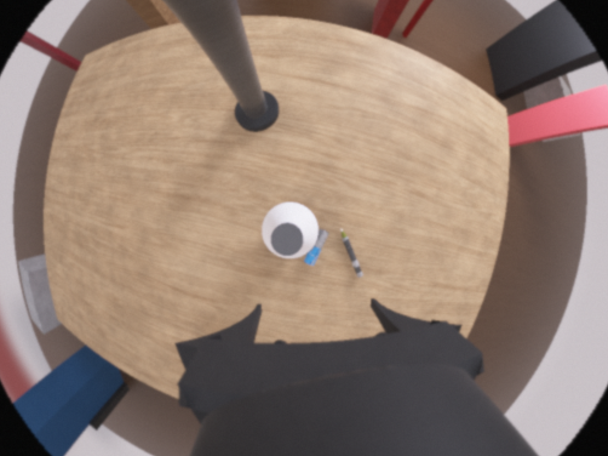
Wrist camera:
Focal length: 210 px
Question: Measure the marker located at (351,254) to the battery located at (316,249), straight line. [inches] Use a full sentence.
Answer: The distance separating the marker located at (351,254) and the battery located at (316,249) is roughly 2.8 inches.

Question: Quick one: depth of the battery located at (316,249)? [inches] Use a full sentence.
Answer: In camera coordinates, the battery located at (316,249) has a depth of 15.5 inches.

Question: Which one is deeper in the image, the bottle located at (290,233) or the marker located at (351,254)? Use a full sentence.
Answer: In this photo, of the marker located at (351,254) and the bottle located at (290,233), the more distant one is the marker.

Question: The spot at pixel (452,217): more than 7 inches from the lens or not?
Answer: yep

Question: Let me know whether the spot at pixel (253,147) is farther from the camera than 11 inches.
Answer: yep

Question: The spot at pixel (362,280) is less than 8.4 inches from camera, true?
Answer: nope

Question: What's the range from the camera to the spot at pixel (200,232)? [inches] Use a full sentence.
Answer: The distance between the lens and the spot at pixel (200,232) is 16.0 inches.

